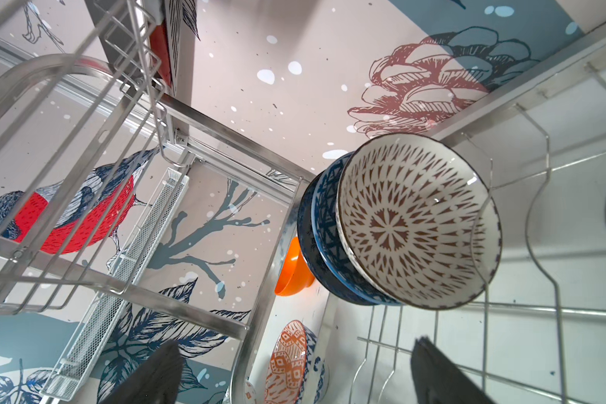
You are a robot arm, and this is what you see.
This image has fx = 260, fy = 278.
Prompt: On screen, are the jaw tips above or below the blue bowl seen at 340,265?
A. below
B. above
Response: A. below

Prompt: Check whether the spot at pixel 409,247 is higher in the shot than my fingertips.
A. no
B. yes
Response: B. yes

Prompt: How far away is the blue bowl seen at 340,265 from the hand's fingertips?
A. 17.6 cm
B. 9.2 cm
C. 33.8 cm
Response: B. 9.2 cm

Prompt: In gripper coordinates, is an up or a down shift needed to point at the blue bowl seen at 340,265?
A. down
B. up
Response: A. down

